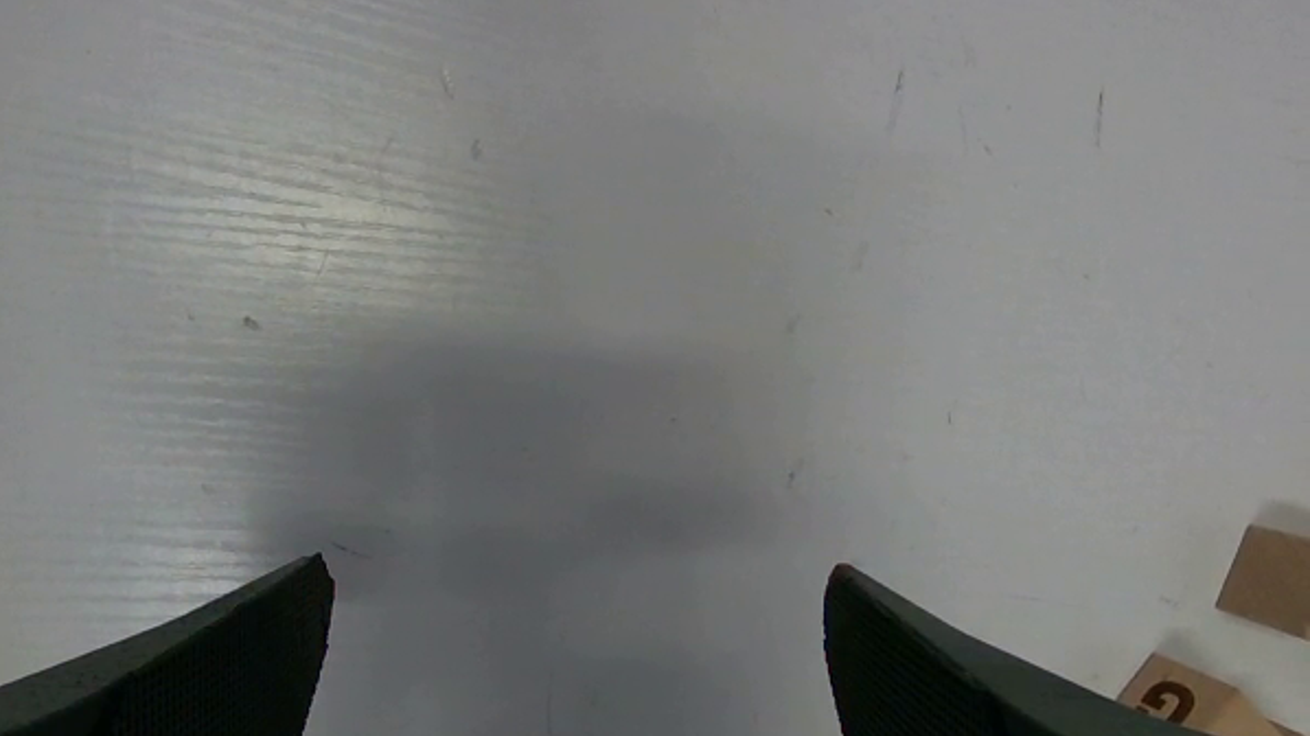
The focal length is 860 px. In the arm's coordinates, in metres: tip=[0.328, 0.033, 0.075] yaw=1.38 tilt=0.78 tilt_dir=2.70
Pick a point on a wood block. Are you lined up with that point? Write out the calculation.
Wood block: at (1269, 579)
Going straight down, the gripper lands at: (518, 508)
Offset right in the picture ≈ 0.237 m
Offset up in the picture ≈ -0.028 m
Picture right, in the arm's axes = (cos(yaw), sin(yaw)) = (cos(1.38), sin(1.38)) = (0.190, 0.982)
Picture up, in the arm's axes = (-sin(yaw), cos(yaw)) = (-0.982, 0.190)
Move = offset right × picture right + offset up × picture up = 0.237 × (0.190, 0.982) + (-0.028) × (-0.982, 0.190) = (0.073, 0.227) m
Goal = tip + move = (0.328, 0.033) + (0.073, 0.227) = (0.401, 0.260) m
Distance to move = √(0.073² + 0.227²) = 0.238 m
Lined up (within 0.02 m)? 0.238 ≥ 0.02, so no
